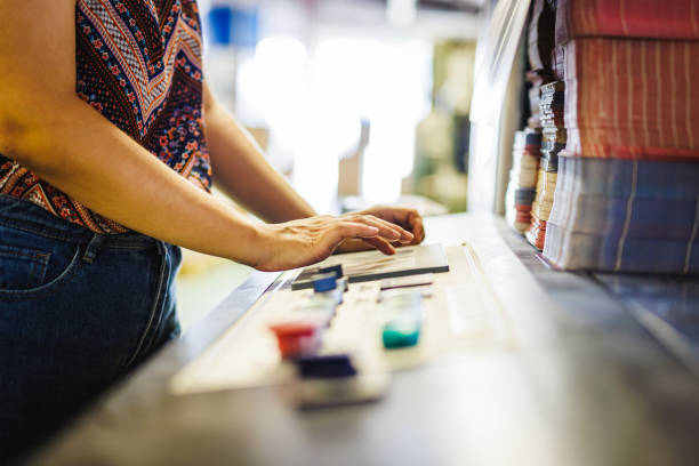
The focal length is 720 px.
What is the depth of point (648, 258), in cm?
84.5
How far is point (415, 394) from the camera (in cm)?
59.2
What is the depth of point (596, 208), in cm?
82.9
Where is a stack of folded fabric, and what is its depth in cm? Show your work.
Location: (547, 159)
Opposite edges: (538, 248), (556, 81)
Size in the image = √((556 − 538)² + (248 − 81)²) = 168 px
Actual size ≈ 23.0 cm
Distance = focal length × actual size ÷ size in the image = 720 × 23.0 ÷ 168 = 98.6 cm
